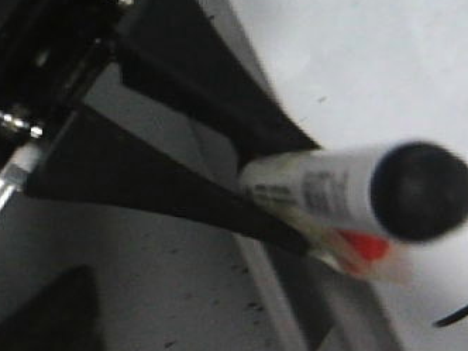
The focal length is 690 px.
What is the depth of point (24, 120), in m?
0.15
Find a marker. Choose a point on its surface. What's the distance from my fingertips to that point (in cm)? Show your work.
Where the fingertips would meet: at (308, 312), depth ≈ 11.7 cm
Marker: at (409, 192), depth ≈ 10.6 cm
Forward = object depth − fingertip depth = 10.6 − 11.7 = -1.1 cm
Right of the fingertips ≈ 1.5 cm
Down from the fingertips ≈ -2.1 cm
Total distance = √(forward² + right² + down²) = √((-1.1)² + 1.5² + (-2.1)²) = 2.8 cm
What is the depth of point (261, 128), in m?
0.17
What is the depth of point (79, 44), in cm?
16.2
